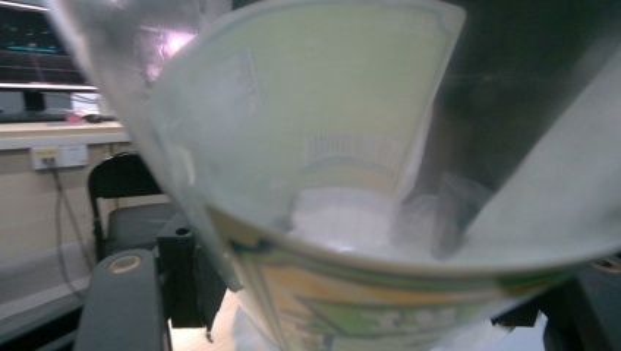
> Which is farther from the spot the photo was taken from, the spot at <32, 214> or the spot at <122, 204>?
The spot at <122, 204>.
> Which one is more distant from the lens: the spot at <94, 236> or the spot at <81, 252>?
The spot at <81, 252>.
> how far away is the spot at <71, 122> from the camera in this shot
1.40 m.
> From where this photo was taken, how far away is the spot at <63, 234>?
1.31 m.
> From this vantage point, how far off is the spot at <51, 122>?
1.36 m.
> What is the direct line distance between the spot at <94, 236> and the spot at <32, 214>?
0.38 m.
